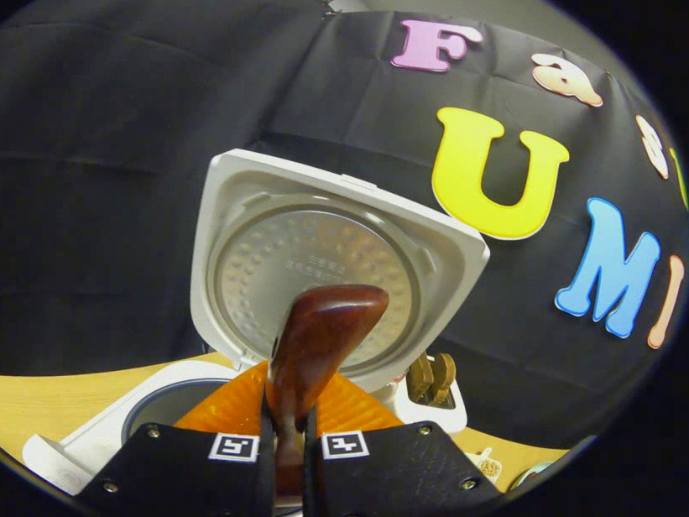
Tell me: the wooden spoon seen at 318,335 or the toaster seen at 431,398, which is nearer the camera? wooden spoon
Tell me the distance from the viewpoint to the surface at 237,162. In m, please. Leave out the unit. 0.166
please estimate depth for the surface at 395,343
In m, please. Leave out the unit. 0.223
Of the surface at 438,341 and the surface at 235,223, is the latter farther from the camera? no
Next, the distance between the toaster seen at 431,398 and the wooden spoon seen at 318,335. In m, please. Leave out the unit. 0.320
